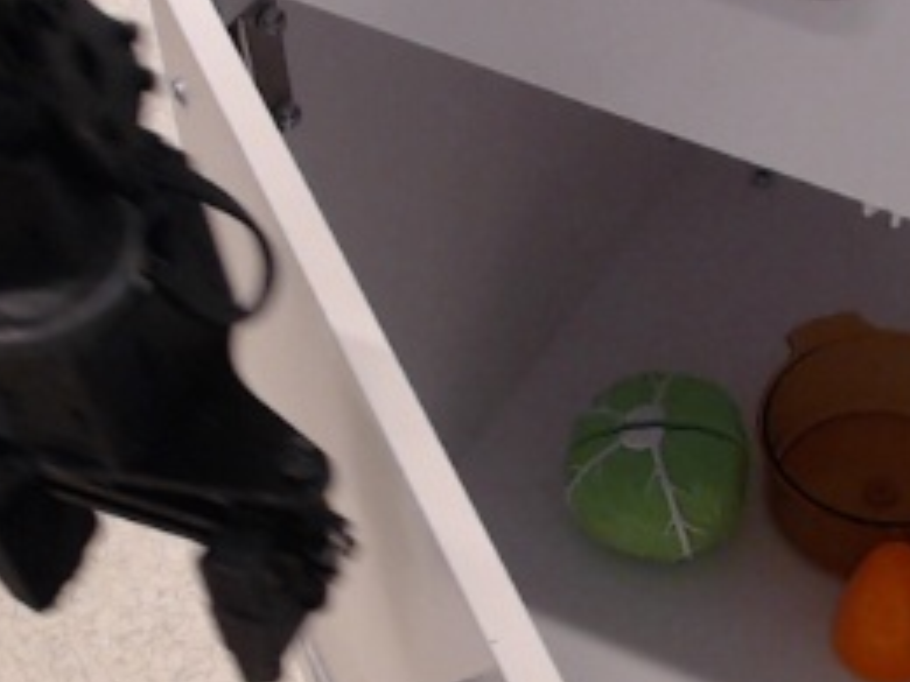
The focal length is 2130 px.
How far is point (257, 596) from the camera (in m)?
0.420
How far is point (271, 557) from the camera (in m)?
0.418
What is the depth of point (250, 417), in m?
0.418
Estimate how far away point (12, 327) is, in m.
0.378
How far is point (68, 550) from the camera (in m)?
0.478
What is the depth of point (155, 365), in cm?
41.3
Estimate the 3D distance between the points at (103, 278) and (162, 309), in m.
0.027
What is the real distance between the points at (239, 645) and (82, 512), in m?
0.061
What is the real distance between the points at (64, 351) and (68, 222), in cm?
2.9
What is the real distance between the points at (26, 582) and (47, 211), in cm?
12.8
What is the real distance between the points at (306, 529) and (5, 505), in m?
0.076
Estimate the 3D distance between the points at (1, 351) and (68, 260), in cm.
2.1
